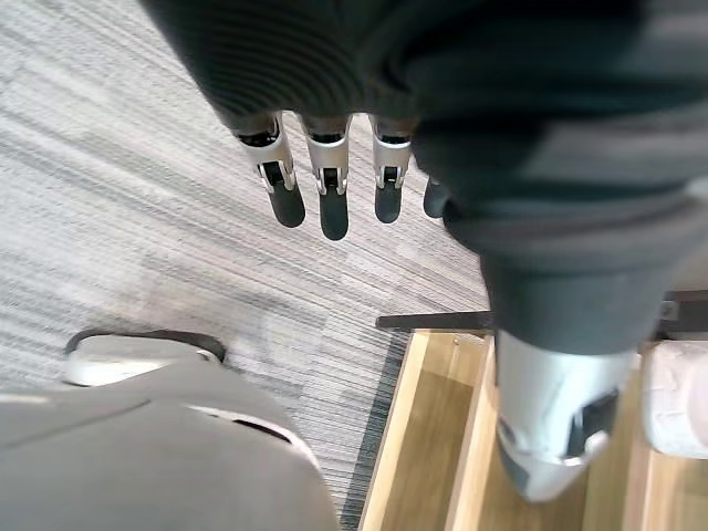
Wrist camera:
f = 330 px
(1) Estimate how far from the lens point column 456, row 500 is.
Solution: Roughly 14.0 in from the viewpoint.
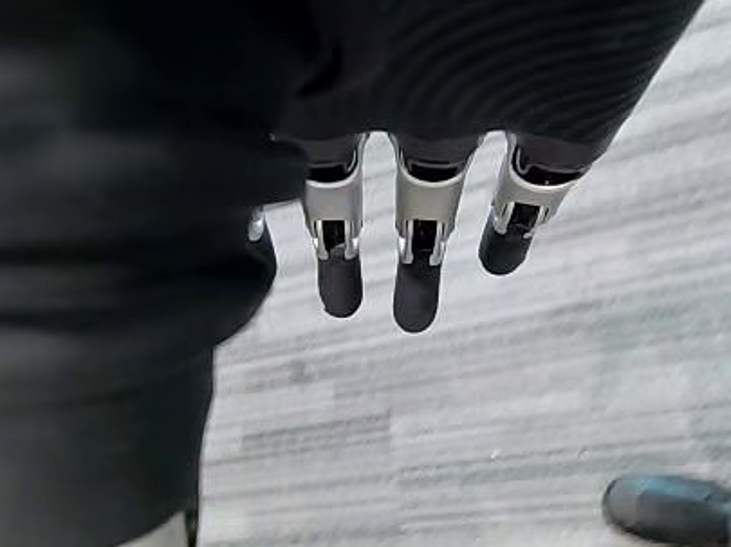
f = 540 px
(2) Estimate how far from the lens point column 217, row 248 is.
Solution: Roughly 2.1 in from the viewpoint.
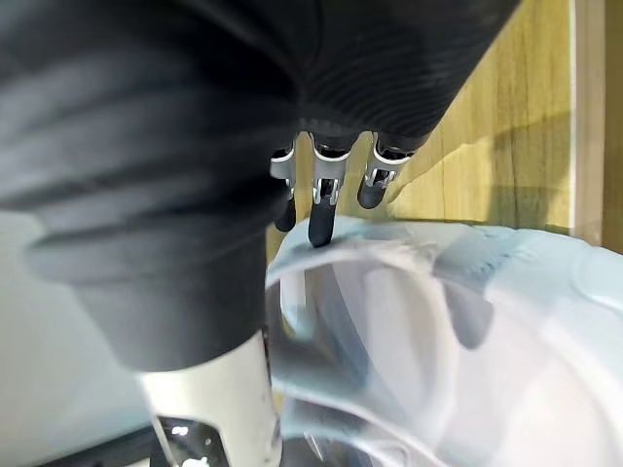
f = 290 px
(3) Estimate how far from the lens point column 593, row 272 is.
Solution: Roughly 3.7 in from the viewpoint.
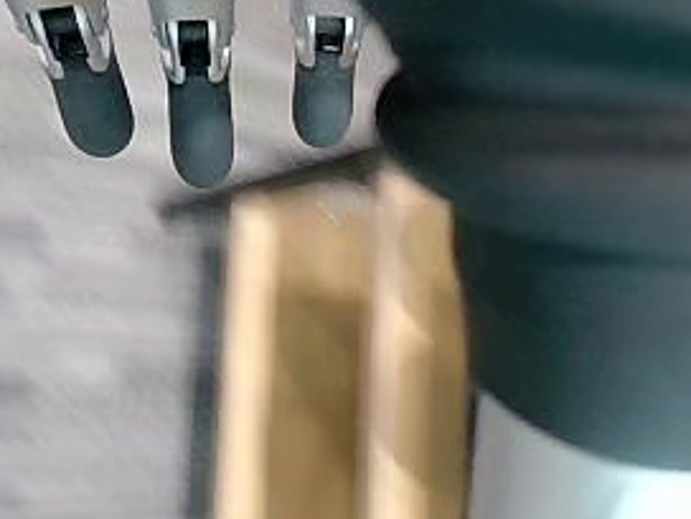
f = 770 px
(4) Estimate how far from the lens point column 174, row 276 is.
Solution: Roughly 27.1 in from the viewpoint.
